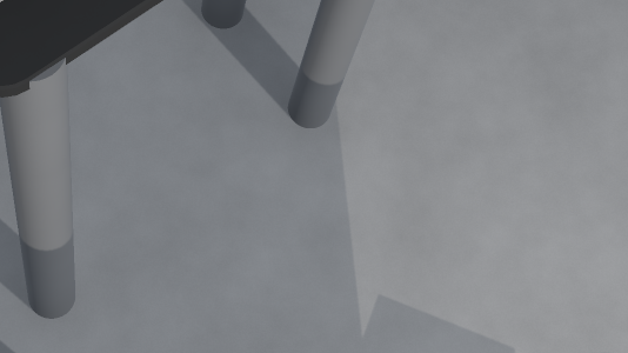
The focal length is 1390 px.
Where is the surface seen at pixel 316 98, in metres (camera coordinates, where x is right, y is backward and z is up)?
(0.002, -0.764, 0.043)

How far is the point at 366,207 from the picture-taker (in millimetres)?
789

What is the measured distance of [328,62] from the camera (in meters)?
0.724

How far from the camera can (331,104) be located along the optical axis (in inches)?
30.63

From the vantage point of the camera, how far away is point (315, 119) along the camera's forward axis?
2.594 feet

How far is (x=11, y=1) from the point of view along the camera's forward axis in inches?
18.73

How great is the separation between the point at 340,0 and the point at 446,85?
17.6 centimetres

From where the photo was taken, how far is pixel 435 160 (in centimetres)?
80.7

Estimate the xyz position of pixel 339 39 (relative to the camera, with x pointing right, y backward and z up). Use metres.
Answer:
(0.013, -0.699, 0.069)

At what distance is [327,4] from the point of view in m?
0.678

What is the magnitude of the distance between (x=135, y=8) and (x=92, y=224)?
0.298m

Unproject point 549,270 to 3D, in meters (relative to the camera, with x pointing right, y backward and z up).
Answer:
(0.134, -0.792, -0.053)

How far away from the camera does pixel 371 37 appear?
830 millimetres

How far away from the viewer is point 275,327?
75.6 centimetres
